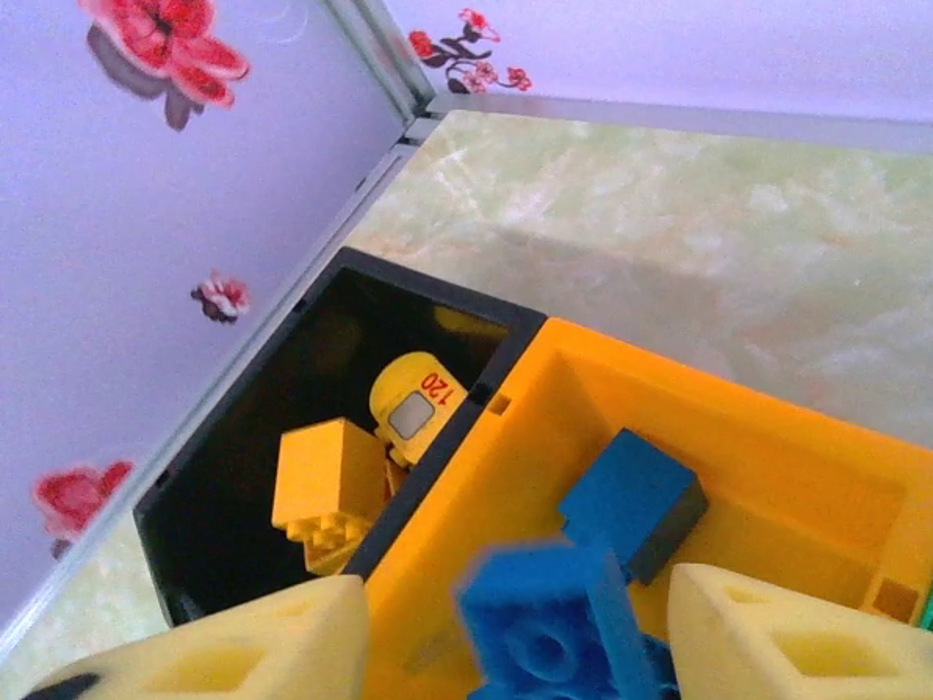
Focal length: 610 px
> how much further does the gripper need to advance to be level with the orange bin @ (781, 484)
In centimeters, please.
~7.7 centimeters
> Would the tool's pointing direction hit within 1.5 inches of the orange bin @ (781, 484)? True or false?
false
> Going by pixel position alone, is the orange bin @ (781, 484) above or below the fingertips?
above
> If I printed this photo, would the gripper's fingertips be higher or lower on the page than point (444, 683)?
higher
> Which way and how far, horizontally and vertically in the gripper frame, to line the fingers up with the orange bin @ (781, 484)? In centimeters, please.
right: 7.9 centimeters; down: 3.5 centimeters
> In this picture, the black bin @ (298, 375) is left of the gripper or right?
left
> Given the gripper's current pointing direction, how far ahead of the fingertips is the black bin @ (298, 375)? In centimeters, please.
~17.2 centimeters
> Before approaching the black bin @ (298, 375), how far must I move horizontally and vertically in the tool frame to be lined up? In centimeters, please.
left: 9.3 centimeters; down: 4.7 centimeters
